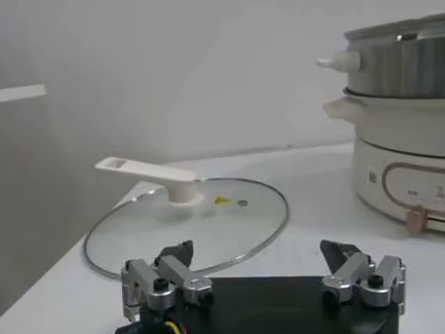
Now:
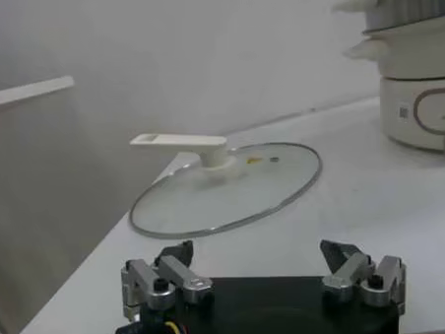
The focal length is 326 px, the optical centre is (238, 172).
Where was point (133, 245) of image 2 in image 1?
[83, 281]
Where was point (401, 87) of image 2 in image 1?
[373, 152]
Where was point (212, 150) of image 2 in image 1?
[180, 184]
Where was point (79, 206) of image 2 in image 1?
[35, 211]
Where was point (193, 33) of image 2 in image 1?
[178, 55]
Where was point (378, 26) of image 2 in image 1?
[359, 89]
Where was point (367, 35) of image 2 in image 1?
[347, 94]
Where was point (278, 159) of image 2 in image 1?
[246, 202]
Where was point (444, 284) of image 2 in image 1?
out of view
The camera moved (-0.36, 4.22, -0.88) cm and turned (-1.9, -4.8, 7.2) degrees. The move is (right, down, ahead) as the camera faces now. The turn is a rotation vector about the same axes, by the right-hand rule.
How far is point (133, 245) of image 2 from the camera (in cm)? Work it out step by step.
Match in image 1: (83, 281)
Lens distortion: small
With the camera's turn undone = (83, 281) rotated by (1.9, 4.8, -7.2) degrees = (130, 282)
Disparity in y = 282 - 245 = 37 px
Pixels from centre = 282 - 172 = 110 px
Depth = (focal length * move down - pixels from centre * move ahead) / disparity = (326 * 4.22 - 110 * (-0.88)) / 37 = (1375.72 - (-96.8)) / 37 = 1472.52 / 37 = 39.8 cm
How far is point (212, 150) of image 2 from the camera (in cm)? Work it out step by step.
Match in image 1: (180, 184)
Lens distortion: small
With the camera's turn undone = (180, 184) rotated by (1.9, 4.8, -7.2) degrees = (209, 179)
Disparity in y = 179 - 150 = 29 px
Pixels from centre = 179 - 172 = 7 px
Depth = (focal length * move down - pixels from centre * move ahead) / disparity = (326 * 4.22 - 7 * (-0.88)) / 29 = (1375.72 - (-6.16)) / 29 = 1381.88 / 29 = 47.7 cm
